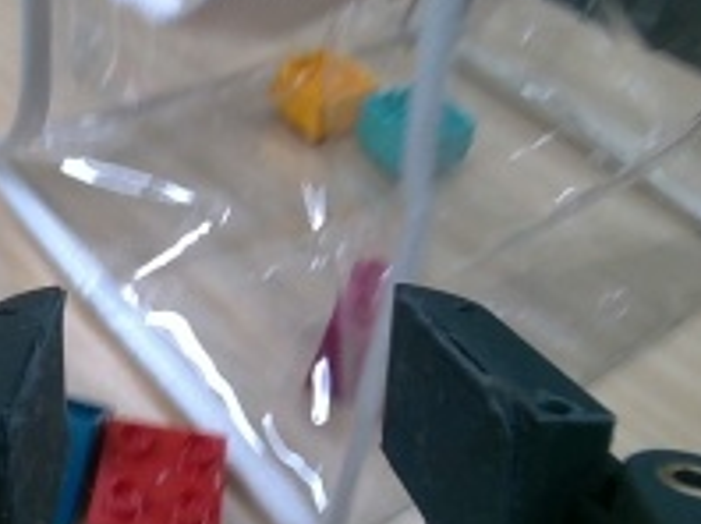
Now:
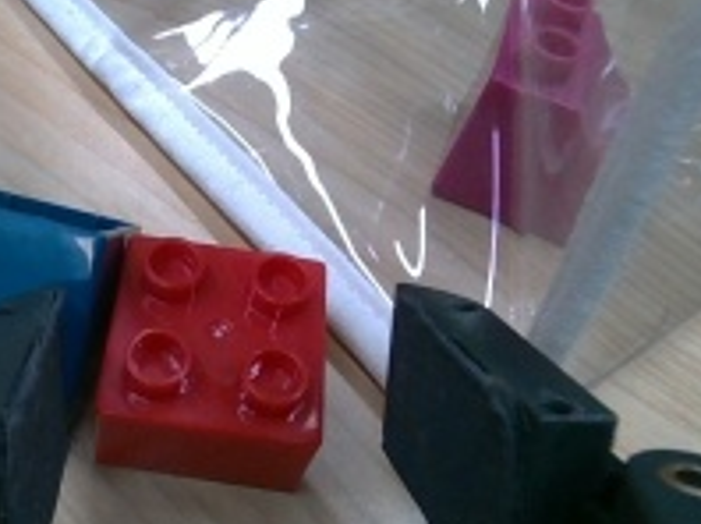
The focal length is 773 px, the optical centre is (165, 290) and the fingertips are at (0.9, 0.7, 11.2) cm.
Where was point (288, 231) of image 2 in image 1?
[207, 413]
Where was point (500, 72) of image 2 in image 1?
[335, 316]
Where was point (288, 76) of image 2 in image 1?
[214, 305]
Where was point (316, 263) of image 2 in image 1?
[220, 437]
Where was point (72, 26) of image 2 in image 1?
[73, 268]
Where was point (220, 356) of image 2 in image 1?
[161, 493]
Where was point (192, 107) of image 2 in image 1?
[149, 328]
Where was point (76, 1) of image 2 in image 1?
[76, 250]
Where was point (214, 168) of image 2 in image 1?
[162, 369]
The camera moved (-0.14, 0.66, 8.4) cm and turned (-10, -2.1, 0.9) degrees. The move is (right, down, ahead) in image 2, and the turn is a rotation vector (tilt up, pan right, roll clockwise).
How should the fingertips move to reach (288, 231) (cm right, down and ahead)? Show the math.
In image 1: (207, 413)
Lens distortion: small
With the camera's turn undone = (207, 413) rotated by (10, 2.1, -0.9) degrees = (236, 276)
Shift in x = 236 − 288 = -52 px
Pixels from centre = 236 − 165 = 71 px
Depth = (focal length × move right − pixels from centre × move ahead) / shift = (773 × (-0.14) − 71 × 8.4) / (-52) = (-108.22 − 596.4) / (-52) = -704.62 / (-52) = 13.6 cm
Right of the camera = (x − centre x) × depth / focal length = (288 − 165) × 13.6 / 773 = 2.2 cm
Down from the camera = (y − centre y) × depth / focal length = (231 − 290) × 13.6 / 773 = -1.0 cm
Offset = (right, down, depth) − fingertips = (2.2, -1.0, 13.6) − (0.9, 0.7, 11.2) = (1.3, -1.7, 2.4) cm
Would the fingertips close on that exact spot? no
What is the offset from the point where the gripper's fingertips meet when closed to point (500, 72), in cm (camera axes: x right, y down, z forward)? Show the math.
In image 1: (335, 316)
Lens distortion: small
With the camera's turn undone = (335, 316) rotated by (10, 2.1, -0.9) degrees = (366, 177)
Shift in x = 366 − 500 = -134 px
Pixels from centre = 366 − 165 = 201 px
Depth = (focal length × move right − pixels from centre × move ahead) / shift = (773 × (-0.14) − 201 × 8.4) / (-134) = (-108.22 − 1688.4) / (-134) = -1796.62 / (-134) = 13.4 cm
Right of the camera = (x − centre x) × depth / focal length = (500 − 165) × 13.4 / 773 = 5.8 cm
Down from the camera = (y − centre y) × depth / focal length = (72 − 290) × 13.4 / 773 = -3.8 cm
Offset = (right, down, depth) − fingertips = (5.8, -3.8, 13.4) − (0.9, 0.7, 11.2) = (4.9, -4.5, 2.2) cm
Would the fingertips close on that exact spot? no
